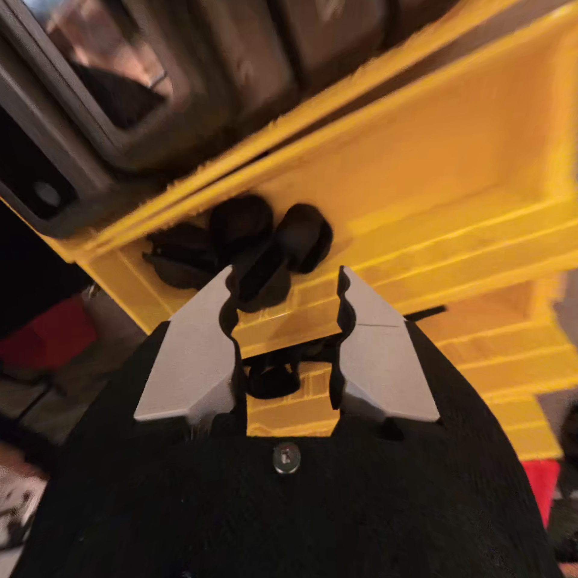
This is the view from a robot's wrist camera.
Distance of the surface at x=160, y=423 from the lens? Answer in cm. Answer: 6.0 cm
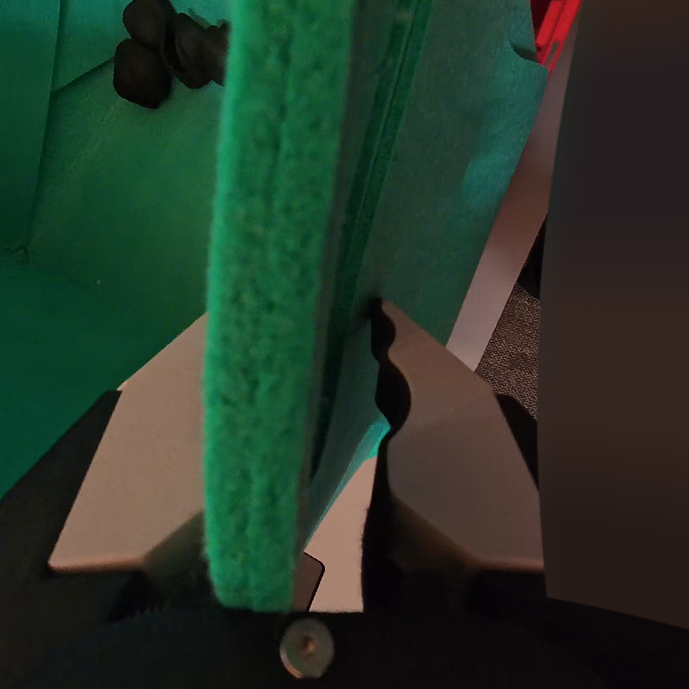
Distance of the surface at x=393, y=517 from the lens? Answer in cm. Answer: 7.2 cm
